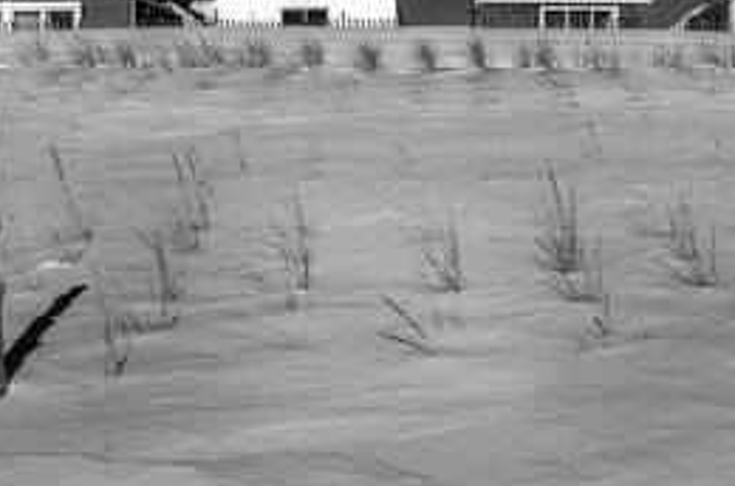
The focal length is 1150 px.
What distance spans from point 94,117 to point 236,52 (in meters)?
6.03

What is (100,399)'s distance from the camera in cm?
494

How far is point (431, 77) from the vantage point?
14.3 meters

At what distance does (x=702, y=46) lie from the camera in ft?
61.4

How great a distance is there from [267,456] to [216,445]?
0.24 meters

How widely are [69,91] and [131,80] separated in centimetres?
109

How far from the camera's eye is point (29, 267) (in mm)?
6947

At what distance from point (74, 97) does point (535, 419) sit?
389 inches

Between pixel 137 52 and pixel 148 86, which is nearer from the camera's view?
pixel 148 86

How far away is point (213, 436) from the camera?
4.44 m

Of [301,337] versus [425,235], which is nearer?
[301,337]

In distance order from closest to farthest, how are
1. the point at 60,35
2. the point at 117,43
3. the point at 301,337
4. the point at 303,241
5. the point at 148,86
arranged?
the point at 301,337 < the point at 303,241 < the point at 148,86 < the point at 117,43 < the point at 60,35

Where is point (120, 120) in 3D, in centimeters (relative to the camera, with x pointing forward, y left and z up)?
(1167, 249, 125)

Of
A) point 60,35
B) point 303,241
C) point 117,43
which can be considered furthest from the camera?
point 60,35

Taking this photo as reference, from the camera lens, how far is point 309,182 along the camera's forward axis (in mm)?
8644

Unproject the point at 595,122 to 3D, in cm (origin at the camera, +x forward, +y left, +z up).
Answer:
(1076, -217, 114)

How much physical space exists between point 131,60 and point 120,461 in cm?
1275

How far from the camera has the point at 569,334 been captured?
17.7ft

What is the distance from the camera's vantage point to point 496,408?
4.58 m

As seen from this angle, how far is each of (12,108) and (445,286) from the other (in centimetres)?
770

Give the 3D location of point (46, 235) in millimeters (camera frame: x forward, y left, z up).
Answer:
(7618, 2076, 58)

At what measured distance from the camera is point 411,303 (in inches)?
234

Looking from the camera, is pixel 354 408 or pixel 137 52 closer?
pixel 354 408
